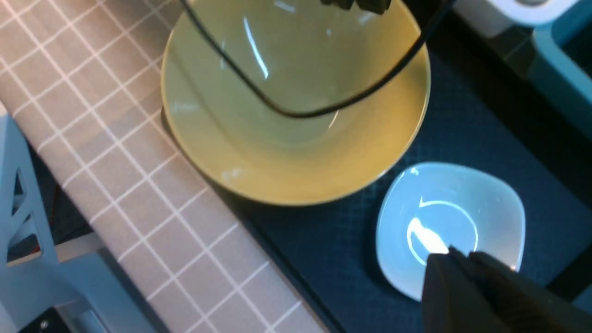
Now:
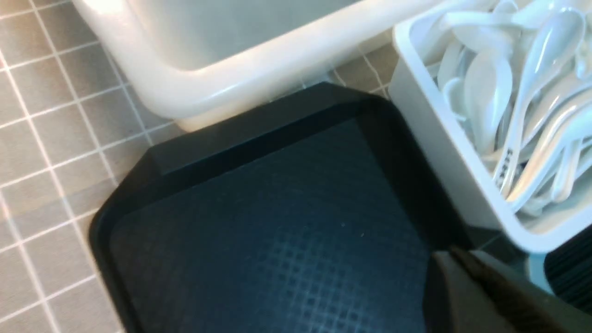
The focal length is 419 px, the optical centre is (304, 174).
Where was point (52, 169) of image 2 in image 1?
[124, 86]
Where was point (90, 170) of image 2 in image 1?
[151, 79]
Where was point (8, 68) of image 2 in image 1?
[72, 22]
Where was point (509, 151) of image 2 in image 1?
out of view
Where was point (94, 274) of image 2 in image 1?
[176, 153]
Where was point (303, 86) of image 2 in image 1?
out of view
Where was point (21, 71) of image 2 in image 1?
[81, 21]
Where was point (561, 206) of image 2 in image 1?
out of view
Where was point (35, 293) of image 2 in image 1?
[138, 175]
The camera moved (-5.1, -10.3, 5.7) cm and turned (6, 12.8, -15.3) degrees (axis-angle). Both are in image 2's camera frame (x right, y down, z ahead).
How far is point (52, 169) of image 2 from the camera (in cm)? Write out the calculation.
Same point in image 1: (124, 86)
Lens distortion: small
Corrected for the turn = (124, 86) rotated by (-6, -12.8, 15.3) degrees = (35, 61)
Parallax in y = 61 - 169 = -108 px
Pixels from centre = 61 - 174 = -113 px
Depth = (focal length * move down - pixels from centre * move ahead) / parallax = (419 * (-10.3) - (-113) * 5.7) / (-108) = (-4315.7 - (-644.1)) / (-108) = -3671.6 / (-108) = 34.0 cm
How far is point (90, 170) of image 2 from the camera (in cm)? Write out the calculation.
Same point in image 1: (151, 79)
Lens distortion: small
Corrected for the turn = (151, 79) rotated by (-6, -12.8, 15.3) degrees = (69, 63)
Parallax in y = 63 - 170 = -107 px
Pixels from centre = 63 - 174 = -111 px
Depth = (focal length * move down - pixels from centre * move ahead) / parallax = (419 * (-10.3) - (-111) * 5.7) / (-107) = (-4315.7 - (-632.7)) / (-107) = -3683 / (-107) = 34.4 cm
